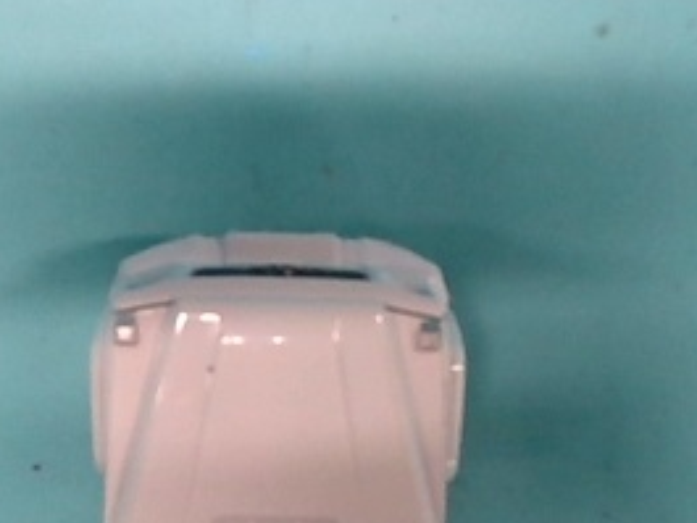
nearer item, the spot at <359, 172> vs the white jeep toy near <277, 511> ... the white jeep toy near <277, 511>
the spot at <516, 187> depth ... 6.2 inches
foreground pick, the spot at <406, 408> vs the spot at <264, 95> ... the spot at <406, 408>
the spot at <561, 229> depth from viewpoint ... 6.2 inches
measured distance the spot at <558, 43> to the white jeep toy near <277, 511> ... 3.1 inches
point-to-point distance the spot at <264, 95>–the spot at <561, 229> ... 1.9 inches
